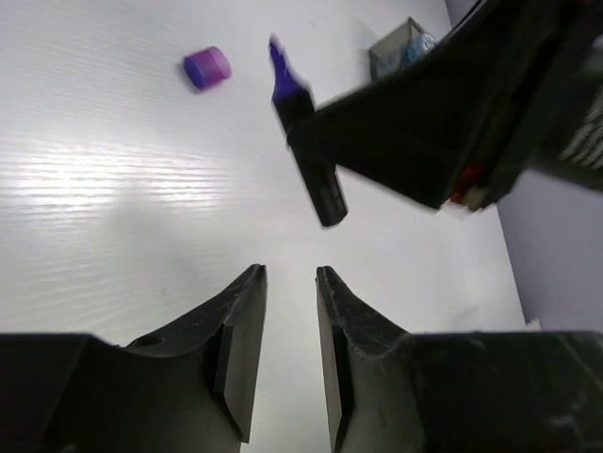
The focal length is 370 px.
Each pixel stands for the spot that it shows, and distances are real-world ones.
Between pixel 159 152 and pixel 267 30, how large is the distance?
182 mm

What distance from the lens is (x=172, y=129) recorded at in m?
0.26

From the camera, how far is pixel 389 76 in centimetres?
15.3

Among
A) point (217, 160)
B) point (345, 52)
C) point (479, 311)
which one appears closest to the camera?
point (217, 160)

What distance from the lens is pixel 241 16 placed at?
1.078 feet

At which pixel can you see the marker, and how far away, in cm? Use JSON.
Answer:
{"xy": [316, 179], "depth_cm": 18.9}

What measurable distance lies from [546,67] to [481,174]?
0.04 meters

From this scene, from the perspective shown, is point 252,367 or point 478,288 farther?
point 478,288

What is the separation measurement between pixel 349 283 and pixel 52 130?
262 mm

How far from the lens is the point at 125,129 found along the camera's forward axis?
9.25 inches

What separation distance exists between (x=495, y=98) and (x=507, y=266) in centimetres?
63.8

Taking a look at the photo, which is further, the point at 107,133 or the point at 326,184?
the point at 107,133

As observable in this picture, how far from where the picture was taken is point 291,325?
0.976 feet

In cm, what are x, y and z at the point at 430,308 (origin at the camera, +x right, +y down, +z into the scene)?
(15.6, 9.4, 45.6)

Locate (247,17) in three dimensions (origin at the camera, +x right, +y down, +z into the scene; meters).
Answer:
(-0.052, -0.195, 0.333)

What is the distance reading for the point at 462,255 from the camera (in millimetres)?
551

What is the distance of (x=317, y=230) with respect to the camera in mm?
341

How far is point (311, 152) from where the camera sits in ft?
0.60
